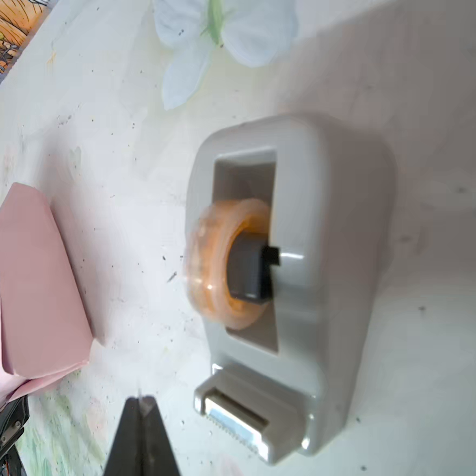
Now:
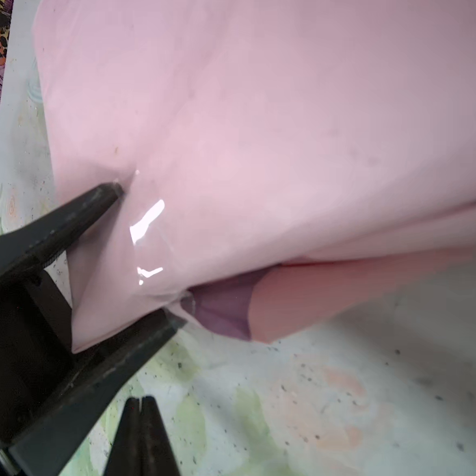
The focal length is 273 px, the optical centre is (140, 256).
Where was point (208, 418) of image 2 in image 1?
[77, 432]
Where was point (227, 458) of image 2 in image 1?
[83, 449]
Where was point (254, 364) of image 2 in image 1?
[82, 401]
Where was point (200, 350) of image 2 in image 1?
[70, 398]
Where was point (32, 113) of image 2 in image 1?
hidden
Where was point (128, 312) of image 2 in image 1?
[0, 397]
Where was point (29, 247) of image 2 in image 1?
out of view
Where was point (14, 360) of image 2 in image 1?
out of view
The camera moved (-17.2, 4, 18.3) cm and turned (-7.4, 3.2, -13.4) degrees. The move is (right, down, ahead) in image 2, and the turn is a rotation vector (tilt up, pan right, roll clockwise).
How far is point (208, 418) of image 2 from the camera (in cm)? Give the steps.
Match in image 1: (77, 432)
Lens distortion: small, but non-square pixels can throw off triangulation
Depth by eye ≈ 15.8 cm
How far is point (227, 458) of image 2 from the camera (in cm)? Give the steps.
Match in image 1: (83, 449)
Lens distortion: small, but non-square pixels can throw off triangulation
Depth by eye ≈ 14.8 cm
